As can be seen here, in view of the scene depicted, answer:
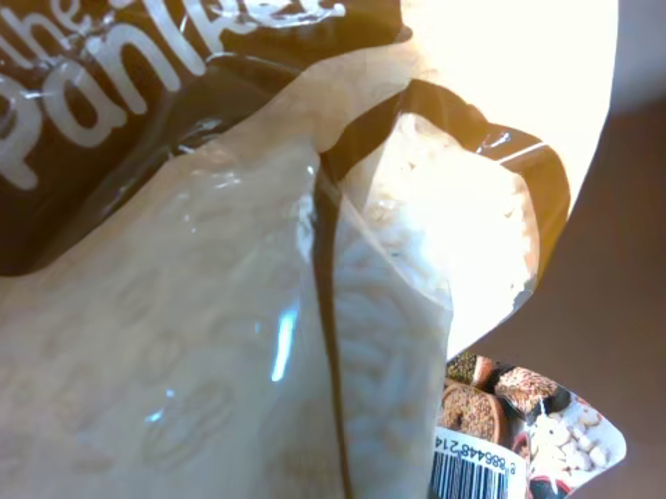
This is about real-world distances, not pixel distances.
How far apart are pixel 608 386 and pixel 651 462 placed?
60 millimetres

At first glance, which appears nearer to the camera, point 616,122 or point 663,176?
point 663,176

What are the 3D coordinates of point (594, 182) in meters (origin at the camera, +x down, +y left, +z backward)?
(-0.066, -0.257, -0.435)

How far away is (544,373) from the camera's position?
1.270 ft

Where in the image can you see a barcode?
(468, 474)

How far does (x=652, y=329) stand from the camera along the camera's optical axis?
1.227ft

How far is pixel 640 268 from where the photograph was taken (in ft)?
1.294

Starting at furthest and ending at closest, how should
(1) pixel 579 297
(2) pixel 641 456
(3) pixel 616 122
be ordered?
(3) pixel 616 122 > (1) pixel 579 297 > (2) pixel 641 456

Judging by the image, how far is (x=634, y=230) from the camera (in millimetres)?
408

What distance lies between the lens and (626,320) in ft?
1.253

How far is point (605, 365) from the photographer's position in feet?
1.229

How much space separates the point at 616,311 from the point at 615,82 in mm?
250

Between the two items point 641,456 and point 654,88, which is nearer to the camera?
point 641,456

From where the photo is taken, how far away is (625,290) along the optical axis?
0.391m

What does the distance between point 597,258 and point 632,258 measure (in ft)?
0.092

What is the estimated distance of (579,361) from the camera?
1.251 feet

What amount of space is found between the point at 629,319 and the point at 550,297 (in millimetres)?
65

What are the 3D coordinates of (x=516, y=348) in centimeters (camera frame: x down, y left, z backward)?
(8.9, -16.5, -40.0)
